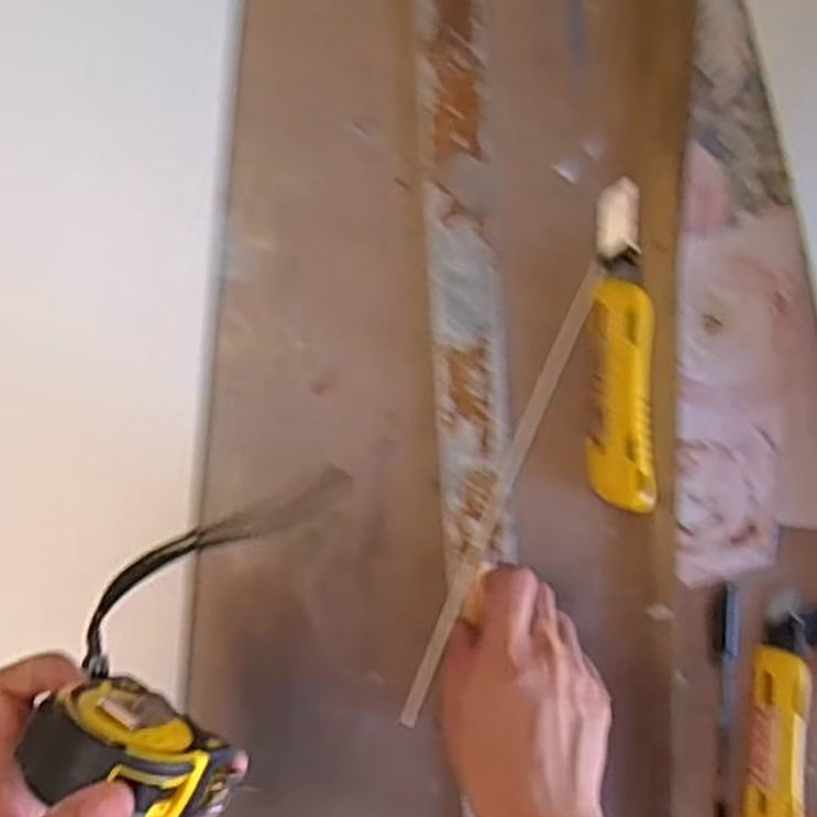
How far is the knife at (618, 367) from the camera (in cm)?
49.3
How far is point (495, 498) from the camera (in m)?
0.494
